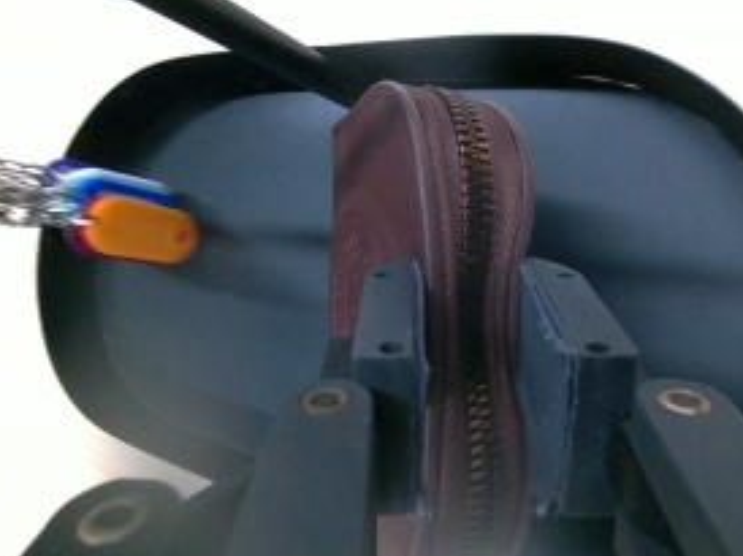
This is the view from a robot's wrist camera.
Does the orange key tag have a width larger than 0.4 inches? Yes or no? Yes
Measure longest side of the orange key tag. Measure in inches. 1.8
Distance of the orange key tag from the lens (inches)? 9.0
